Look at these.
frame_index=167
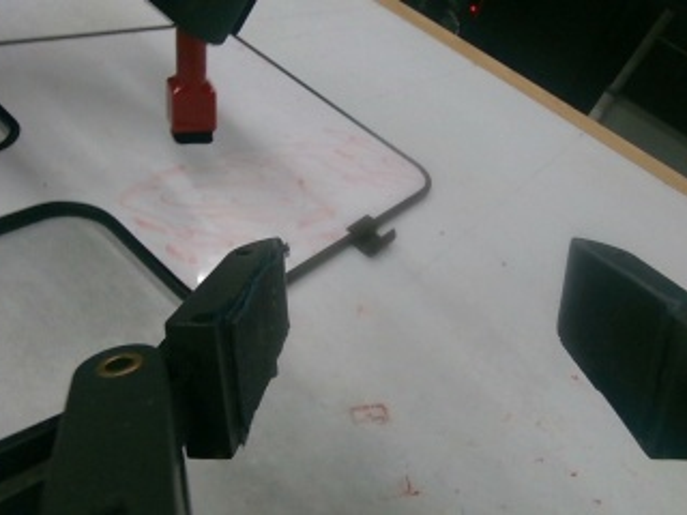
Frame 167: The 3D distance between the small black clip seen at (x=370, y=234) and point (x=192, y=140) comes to 88 mm.
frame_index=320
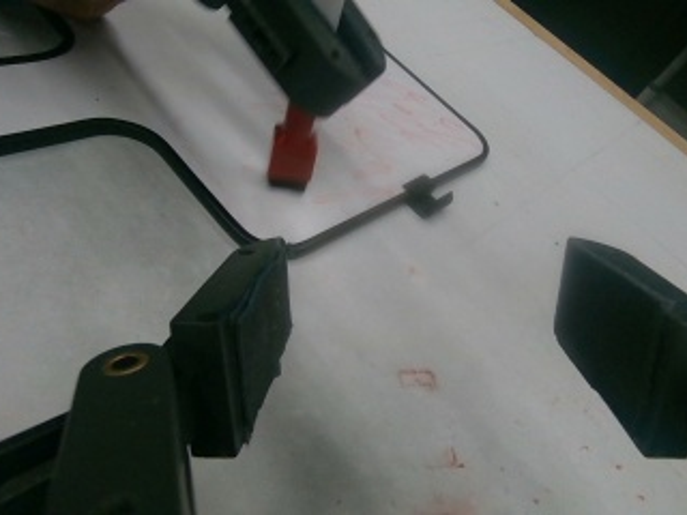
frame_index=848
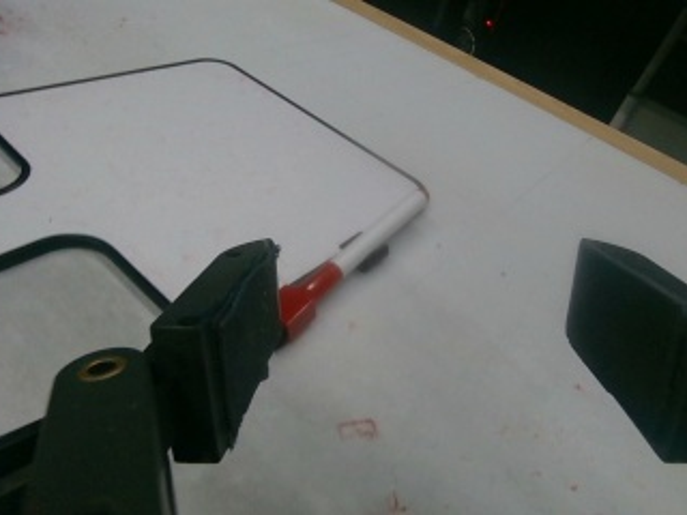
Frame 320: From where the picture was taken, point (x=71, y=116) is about 175 mm away.
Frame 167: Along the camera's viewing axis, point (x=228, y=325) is 70 mm out.
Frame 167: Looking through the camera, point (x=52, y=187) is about 197 mm away.
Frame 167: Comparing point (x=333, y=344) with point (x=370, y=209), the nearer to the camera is point (x=333, y=344).
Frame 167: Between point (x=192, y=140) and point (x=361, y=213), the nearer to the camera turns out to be point (x=192, y=140).
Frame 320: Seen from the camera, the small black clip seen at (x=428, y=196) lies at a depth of 210 mm.
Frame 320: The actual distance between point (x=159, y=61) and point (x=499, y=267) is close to 173 mm.
